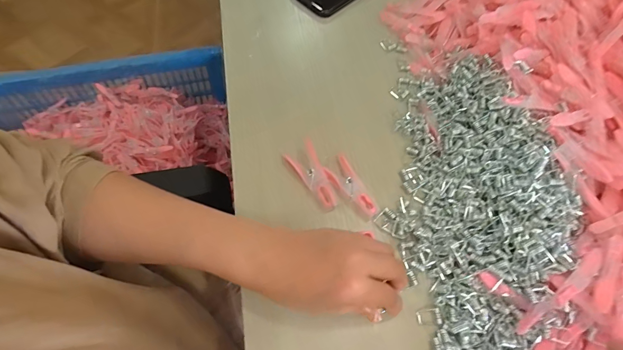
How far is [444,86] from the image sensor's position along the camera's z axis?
0.445 m

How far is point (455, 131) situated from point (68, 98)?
2.903 ft

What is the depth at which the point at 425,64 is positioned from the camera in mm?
475

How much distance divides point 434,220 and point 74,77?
0.865 meters

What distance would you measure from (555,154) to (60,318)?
452 mm

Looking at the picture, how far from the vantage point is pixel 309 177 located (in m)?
0.366

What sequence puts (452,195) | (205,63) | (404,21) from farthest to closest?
(205,63)
(404,21)
(452,195)

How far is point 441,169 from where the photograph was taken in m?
0.388

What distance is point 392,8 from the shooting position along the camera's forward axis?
1.692 feet

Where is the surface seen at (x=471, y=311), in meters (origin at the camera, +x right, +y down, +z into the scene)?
(0.146, 0.125, 0.320)

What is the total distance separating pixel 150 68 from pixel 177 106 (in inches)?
4.17

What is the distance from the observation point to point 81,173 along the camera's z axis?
299 mm

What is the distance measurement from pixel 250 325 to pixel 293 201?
124 mm

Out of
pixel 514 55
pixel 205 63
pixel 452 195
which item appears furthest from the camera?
pixel 205 63

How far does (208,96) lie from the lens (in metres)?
1.012

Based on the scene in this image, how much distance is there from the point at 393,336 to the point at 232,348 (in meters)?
0.211

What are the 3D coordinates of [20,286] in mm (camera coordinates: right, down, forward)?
(-165, 64, 199)

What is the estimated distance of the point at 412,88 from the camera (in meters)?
0.455

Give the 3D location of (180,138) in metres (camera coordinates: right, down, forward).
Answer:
(-0.297, -0.083, 0.791)

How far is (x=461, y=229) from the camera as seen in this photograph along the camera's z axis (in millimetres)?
362

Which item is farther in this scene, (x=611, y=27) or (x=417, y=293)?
(x=611, y=27)

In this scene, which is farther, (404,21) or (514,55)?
(404,21)

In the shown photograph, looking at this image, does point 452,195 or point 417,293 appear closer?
point 417,293
